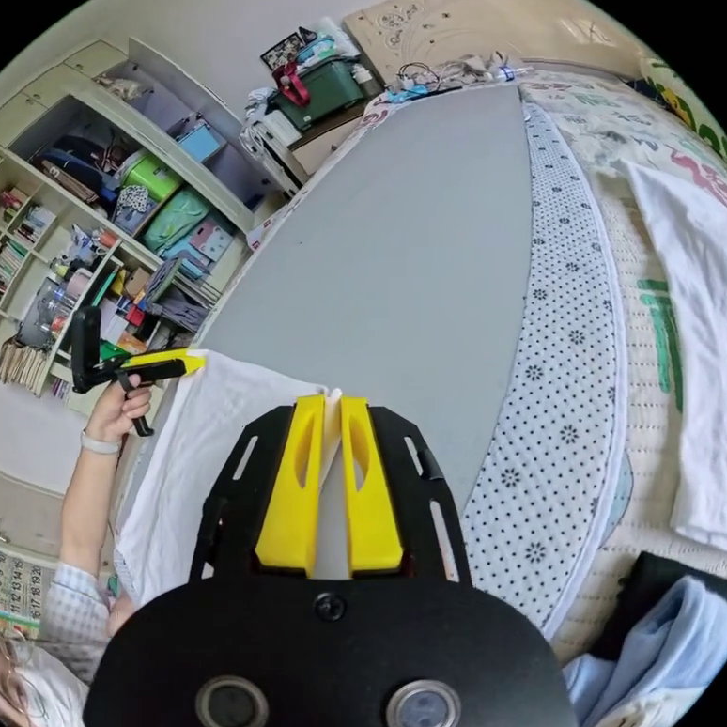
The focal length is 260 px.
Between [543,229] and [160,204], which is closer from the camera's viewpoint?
[543,229]

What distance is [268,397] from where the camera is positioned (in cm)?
34.7

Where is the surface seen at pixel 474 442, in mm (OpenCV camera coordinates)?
(111, 74, 240)

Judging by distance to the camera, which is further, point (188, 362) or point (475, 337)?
point (188, 362)

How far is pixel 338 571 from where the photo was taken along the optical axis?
195 mm

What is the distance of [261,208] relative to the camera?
3092 millimetres

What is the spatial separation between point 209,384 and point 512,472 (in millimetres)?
470

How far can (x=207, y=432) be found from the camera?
36.0 centimetres

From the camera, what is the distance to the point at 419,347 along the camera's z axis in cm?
32.3

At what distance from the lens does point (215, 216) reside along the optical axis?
2769mm

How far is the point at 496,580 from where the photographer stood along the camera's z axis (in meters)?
0.16

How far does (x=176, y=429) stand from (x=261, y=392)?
0.736 ft

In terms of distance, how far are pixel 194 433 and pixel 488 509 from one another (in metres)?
0.43

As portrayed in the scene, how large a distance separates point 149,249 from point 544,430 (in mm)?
3521

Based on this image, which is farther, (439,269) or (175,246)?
(175,246)

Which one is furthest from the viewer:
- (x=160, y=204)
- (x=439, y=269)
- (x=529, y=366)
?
(x=160, y=204)

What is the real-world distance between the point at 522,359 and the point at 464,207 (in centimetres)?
32.6

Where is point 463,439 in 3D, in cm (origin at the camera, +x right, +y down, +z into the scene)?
(10.1, 7.1, 24.6)

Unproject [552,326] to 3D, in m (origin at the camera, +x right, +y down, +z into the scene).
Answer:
(0.215, -0.050, 0.262)

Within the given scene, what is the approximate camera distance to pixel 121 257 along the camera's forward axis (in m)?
2.03

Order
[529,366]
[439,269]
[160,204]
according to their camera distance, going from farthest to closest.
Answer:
[160,204] > [439,269] > [529,366]

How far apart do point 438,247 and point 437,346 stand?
19.0 cm

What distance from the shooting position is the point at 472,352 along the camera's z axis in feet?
0.95
